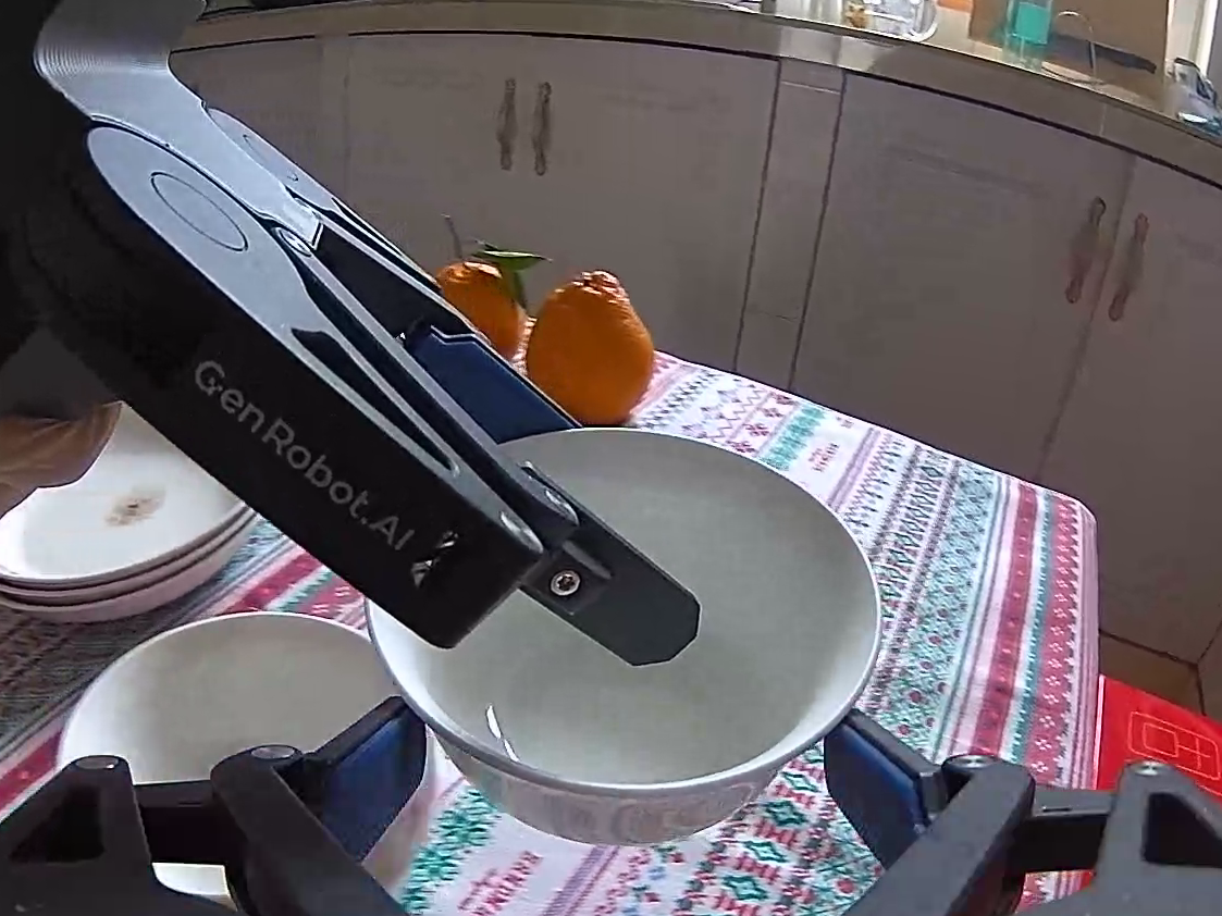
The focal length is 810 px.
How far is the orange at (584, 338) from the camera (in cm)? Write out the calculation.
Real span ≈ 8.1 cm
Opposite edges: (543, 303), (644, 391)
Span in pixels = √((644 - 543)² + (391 - 303)²) = 134 px
Distance = focal length · real span / span in pixels = 810 · 8.1 / 134 = 49.0 cm
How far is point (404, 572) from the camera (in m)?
0.096
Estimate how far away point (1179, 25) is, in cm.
100.3
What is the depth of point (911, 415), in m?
1.081
